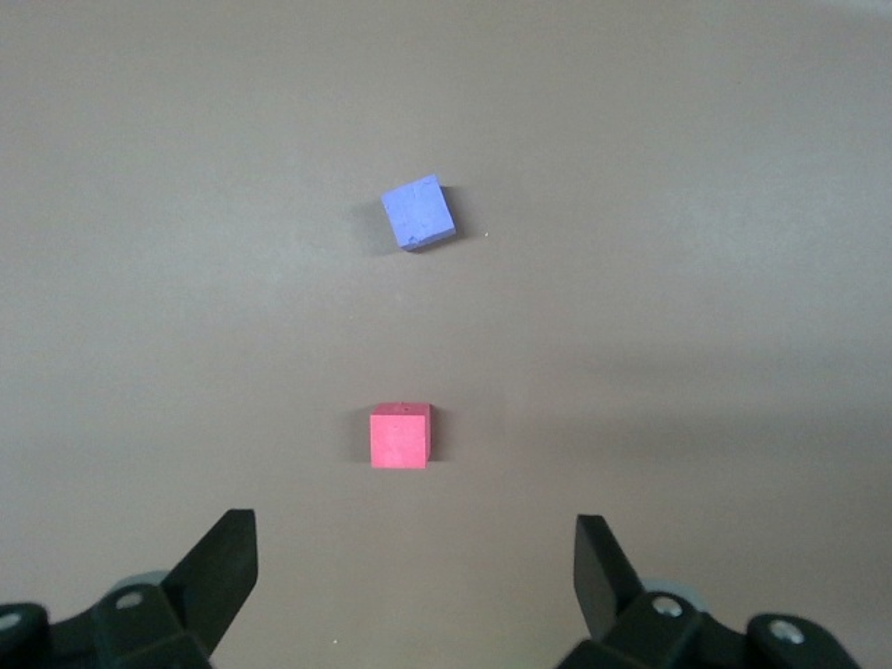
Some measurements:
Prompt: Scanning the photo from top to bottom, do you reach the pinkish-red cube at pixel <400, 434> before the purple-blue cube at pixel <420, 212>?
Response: no

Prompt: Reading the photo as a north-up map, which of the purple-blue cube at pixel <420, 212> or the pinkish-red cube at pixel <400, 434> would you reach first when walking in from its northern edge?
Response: the purple-blue cube

